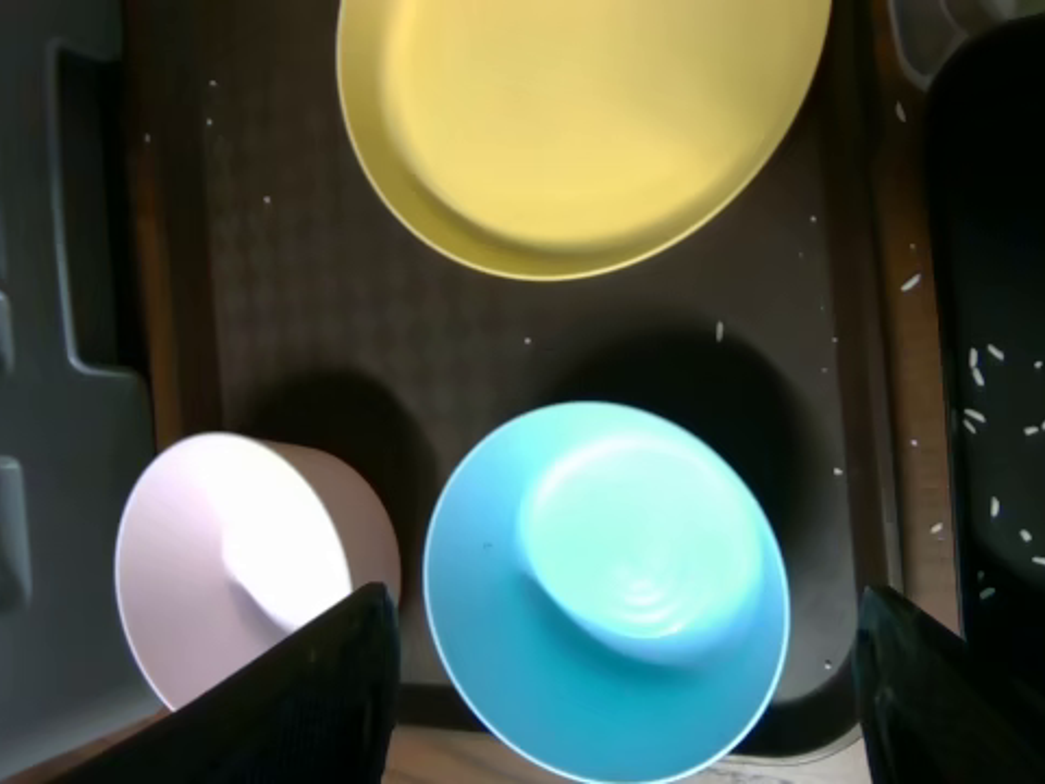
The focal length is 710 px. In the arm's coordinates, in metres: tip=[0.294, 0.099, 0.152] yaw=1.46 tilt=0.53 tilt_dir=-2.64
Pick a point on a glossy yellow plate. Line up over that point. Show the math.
Glossy yellow plate: at (569, 123)
Where the gripper would land: (756, 500)
Error right in the picture ~ -0.073 m
Error up in the picture ~ 0.134 m
Picture right, in the arm's axes = (cos(yaw), sin(yaw)) = (cos(1.46), sin(1.46)) = (0.111, 0.994)
Picture up, in the arm's axes = (-sin(yaw), cos(yaw)) = (-0.994, 0.111)
Move = error right * picture right + error up * picture up = -0.073 * (0.111, 0.994) + 0.134 * (-0.994, 0.111) = (-0.141, -0.058) m
Target = tip + move = (0.294, 0.099) + (-0.141, -0.058) = (0.153, 0.041) m
Distance to move = sqrt((-0.141)**2 + (-0.058)**2) = 0.152 m
Lined up already (within 0.02 m)? 0.152 >= 0.02, so no
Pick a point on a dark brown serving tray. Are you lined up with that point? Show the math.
Dark brown serving tray: at (347, 347)
Where the gripper would land: (756, 500)
Error right in the picture ~ -0.177 m
Error up in the picture ~ 0.052 m
Picture right, in the arm's axes = (cos(yaw), sin(yaw)) = (cos(1.46), sin(1.46)) = (0.111, 0.994)
Picture up, in the arm's axes = (-sin(yaw), cos(yaw)) = (-0.994, 0.111)
Move = error right * picture right + error up * picture up = -0.177 * (0.111, 0.994) + 0.052 * (-0.994, 0.111) = (-0.071, -0.170) m
Target = tip + move = (0.294, 0.099) + (-0.071, -0.170) = (0.223, -0.071) m
Distance to move = sqrt((-0.071)**2 + (-0.170)**2) = 0.184 m
Lined up (within 0.02 m)? 0.184 >= 0.02, so no
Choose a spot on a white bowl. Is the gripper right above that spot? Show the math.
White bowl: at (255, 536)
Where the gripper would land: (756, 500)
Error right in the picture ~ -0.224 m
Error up in the picture ~ -0.032 m
Picture right, in the arm's axes = (cos(yaw), sin(yaw)) = (cos(1.46), sin(1.46)) = (0.111, 0.994)
Picture up, in the arm's axes = (-sin(yaw), cos(yaw)) = (-0.994, 0.111)
Move = error right * picture right + error up * picture up = -0.224 * (0.111, 0.994) + (-0.032) * (-0.994, 0.111) = (0.007, -0.226) m
Target = tip + move = (0.294, 0.099) + (0.007, -0.226) = (0.301, -0.127) m
Distance to move = sqrt(0.007**2 + (-0.226)**2) = 0.226 m
Lined up (within 0.02 m)? 0.226 >= 0.02, so no
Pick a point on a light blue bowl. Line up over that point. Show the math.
Light blue bowl: at (608, 591)
Where the gripper would land: (756, 500)
Error right in the picture ~ -0.058 m
Error up in the picture ~ -0.041 m
Picture right, in the arm's axes = (cos(yaw), sin(yaw)) = (cos(1.46), sin(1.46)) = (0.111, 0.994)
Picture up, in the arm's axes = (-sin(yaw), cos(yaw)) = (-0.994, 0.111)
Move = error right * picture right + error up * picture up = -0.058 * (0.111, 0.994) + (-0.041) * (-0.994, 0.111) = (0.034, -0.062) m
Target = tip + move = (0.294, 0.099) + (0.034, -0.062) = (0.328, 0.037) m
Distance to move = sqrt(0.034**2 + (-0.062)**2) = 0.071 m
Lined up already (within 0.02 m)? 0.071 >= 0.02, so no
